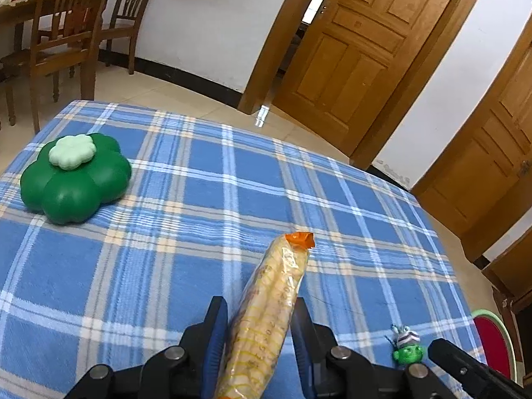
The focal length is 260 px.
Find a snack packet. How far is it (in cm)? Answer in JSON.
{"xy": [265, 330], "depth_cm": 10.0}
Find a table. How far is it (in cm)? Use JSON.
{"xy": [55, 296], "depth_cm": 11.8}
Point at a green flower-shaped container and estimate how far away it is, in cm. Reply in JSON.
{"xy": [74, 183], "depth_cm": 14.2}
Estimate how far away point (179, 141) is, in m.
0.25
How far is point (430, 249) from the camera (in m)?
0.32
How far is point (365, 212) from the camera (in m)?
0.30
